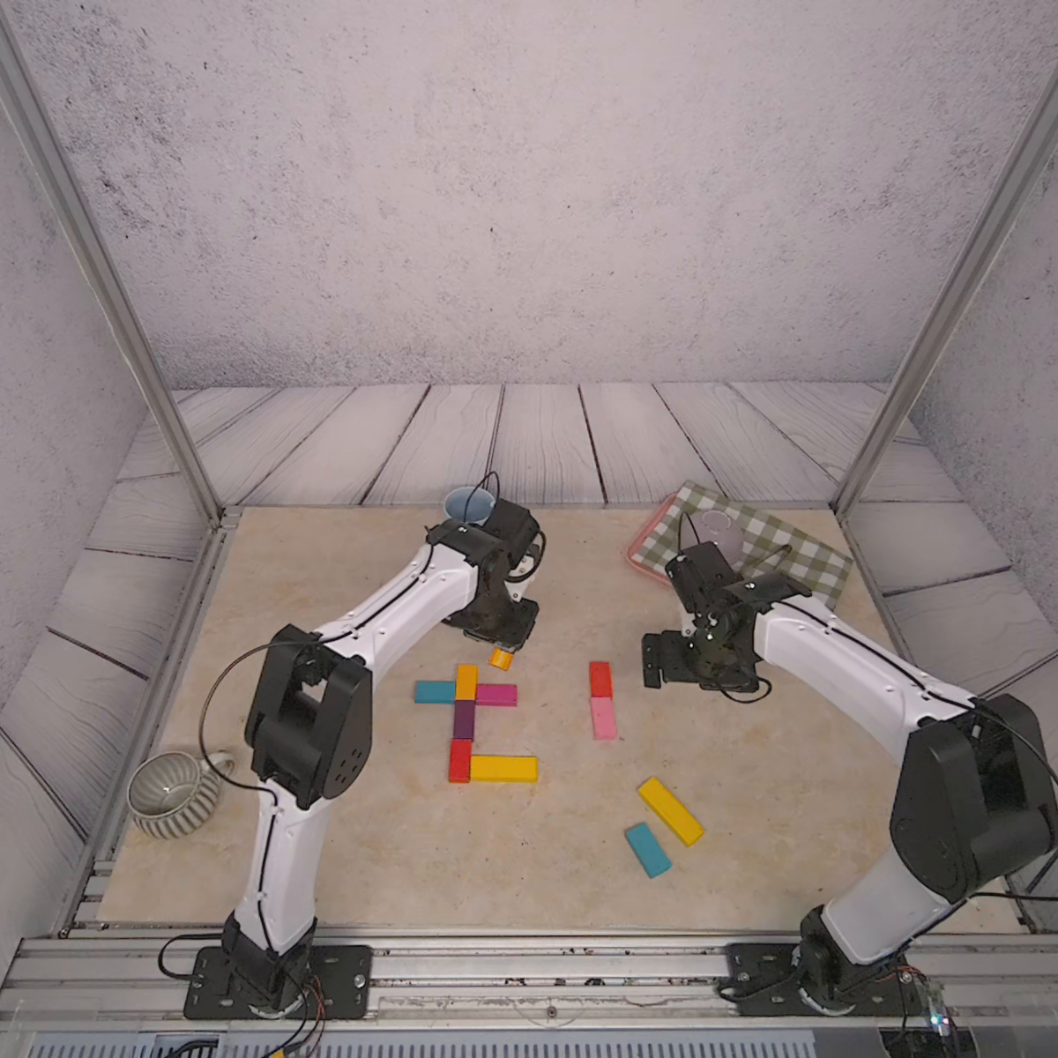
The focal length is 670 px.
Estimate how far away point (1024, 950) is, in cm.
78.0
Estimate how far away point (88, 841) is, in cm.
90.1
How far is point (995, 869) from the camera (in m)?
0.459
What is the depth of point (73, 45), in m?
0.742
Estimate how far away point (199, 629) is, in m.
1.077
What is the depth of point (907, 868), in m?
0.500
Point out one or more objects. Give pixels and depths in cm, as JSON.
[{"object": "teal block", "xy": [427, 690], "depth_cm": 98.1}, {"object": "red block", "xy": [459, 750], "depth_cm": 93.3}, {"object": "magenta block", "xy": [489, 695], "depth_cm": 98.4}, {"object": "purple block", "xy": [464, 710], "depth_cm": 96.2}, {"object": "orange-yellow square block", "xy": [466, 671], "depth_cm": 100.5}, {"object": "aluminium base rail", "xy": [1054, 994], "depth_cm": 74.0}]
